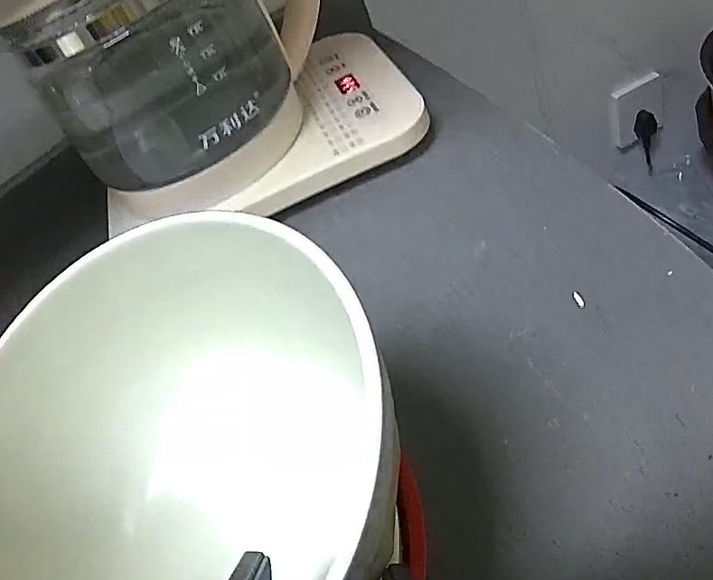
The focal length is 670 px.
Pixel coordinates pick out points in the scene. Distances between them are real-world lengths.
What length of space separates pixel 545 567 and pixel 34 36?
350 millimetres

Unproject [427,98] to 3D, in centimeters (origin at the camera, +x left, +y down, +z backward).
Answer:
(-5.0, -13.4, -45.5)

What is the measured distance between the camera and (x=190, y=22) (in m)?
0.332

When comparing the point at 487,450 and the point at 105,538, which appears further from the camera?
the point at 487,450

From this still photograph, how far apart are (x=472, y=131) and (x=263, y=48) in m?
0.138

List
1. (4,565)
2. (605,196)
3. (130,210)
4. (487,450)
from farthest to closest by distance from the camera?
(130,210) > (605,196) > (487,450) > (4,565)

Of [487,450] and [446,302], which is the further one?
[446,302]

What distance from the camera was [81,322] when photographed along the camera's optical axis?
0.188 m

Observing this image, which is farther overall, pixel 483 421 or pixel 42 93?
pixel 42 93

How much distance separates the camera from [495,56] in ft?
2.130

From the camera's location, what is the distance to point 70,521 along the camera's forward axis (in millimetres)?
185

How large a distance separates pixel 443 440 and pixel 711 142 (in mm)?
511

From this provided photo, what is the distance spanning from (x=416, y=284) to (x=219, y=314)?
175mm

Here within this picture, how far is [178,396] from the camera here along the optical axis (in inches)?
7.94

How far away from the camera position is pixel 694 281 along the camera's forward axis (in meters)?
0.299

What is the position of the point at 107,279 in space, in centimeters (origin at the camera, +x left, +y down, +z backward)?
(7.1, -0.5, -18.5)

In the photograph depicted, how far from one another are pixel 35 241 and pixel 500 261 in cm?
37.5

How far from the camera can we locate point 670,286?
11.88 inches

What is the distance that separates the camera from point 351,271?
0.370 meters

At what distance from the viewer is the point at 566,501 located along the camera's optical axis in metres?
0.252

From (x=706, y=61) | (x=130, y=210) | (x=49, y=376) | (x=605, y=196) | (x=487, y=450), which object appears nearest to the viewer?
(x=49, y=376)

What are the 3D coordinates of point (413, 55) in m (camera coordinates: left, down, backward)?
(-0.044, -0.182, -0.497)

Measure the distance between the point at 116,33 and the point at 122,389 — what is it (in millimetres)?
212
